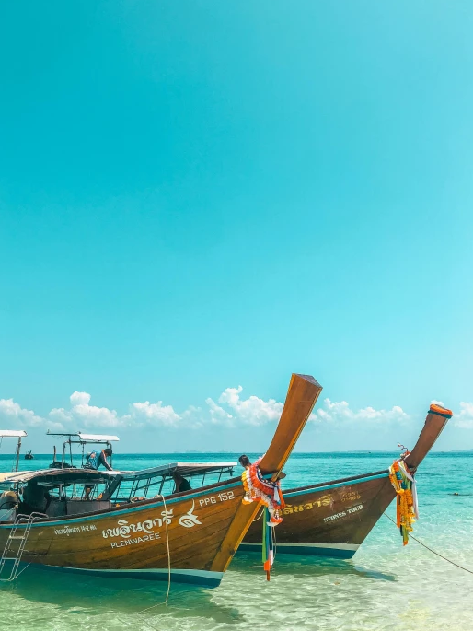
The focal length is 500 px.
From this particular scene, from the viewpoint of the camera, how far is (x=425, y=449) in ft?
35.2

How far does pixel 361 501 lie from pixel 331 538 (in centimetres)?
127

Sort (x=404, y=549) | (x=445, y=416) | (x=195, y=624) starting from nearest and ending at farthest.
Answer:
(x=195, y=624) < (x=445, y=416) < (x=404, y=549)

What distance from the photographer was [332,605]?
901 centimetres

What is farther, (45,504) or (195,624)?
(45,504)

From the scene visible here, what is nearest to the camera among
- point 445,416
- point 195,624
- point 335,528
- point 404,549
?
point 195,624

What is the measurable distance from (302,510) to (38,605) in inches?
241

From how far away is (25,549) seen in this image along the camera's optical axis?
11005 millimetres

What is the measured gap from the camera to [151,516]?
30.0 ft

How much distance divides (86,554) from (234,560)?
4154 mm

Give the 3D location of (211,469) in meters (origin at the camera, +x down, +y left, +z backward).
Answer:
(3.48, 0.57, -11.26)

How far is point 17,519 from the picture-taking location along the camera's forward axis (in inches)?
442

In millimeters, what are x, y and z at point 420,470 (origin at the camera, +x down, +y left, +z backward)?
(19642, -23173, -63439)

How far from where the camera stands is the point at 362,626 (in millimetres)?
7945

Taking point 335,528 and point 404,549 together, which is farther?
point 404,549

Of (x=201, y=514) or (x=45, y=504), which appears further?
(x=45, y=504)

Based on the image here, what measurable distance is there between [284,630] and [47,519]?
18.5 feet

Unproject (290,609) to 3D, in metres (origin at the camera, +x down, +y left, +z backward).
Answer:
(5.18, -0.95, -8.82)

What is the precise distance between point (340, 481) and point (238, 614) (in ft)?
14.5

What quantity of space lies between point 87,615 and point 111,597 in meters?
0.94

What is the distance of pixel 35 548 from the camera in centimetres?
1085

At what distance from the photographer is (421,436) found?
10.6m

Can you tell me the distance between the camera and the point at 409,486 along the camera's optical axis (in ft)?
36.2
